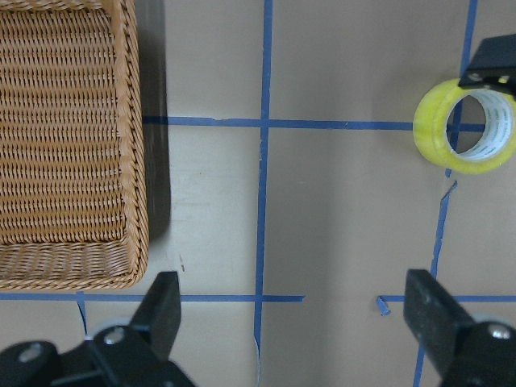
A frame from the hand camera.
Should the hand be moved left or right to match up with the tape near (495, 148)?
Right.
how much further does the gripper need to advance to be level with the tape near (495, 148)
Around 29.2cm.
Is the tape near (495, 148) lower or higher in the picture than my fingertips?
Higher.
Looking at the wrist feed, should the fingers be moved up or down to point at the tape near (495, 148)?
Up.
